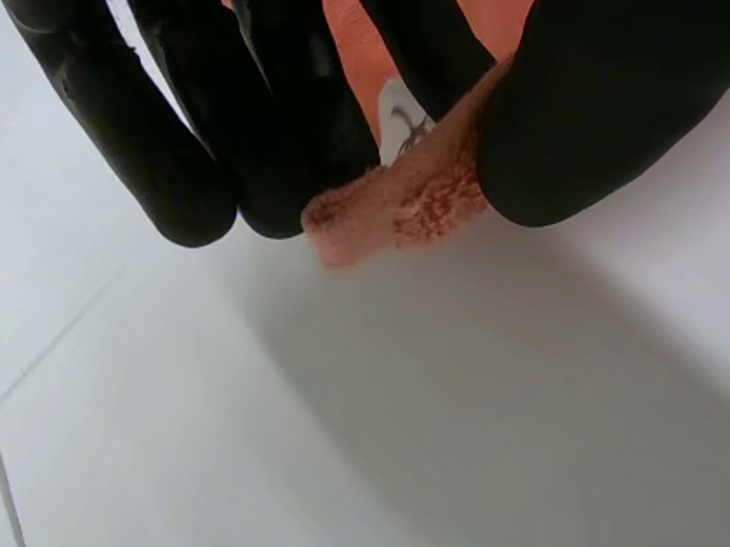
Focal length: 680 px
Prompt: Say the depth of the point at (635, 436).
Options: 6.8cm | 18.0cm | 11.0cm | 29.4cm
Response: 18.0cm

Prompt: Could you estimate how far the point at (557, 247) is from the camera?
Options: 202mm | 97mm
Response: 202mm

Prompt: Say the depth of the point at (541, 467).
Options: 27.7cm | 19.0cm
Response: 19.0cm

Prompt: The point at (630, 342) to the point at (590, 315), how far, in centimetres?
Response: 1.3cm

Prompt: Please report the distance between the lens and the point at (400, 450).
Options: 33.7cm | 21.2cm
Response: 21.2cm

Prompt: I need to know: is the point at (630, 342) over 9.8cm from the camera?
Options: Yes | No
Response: Yes

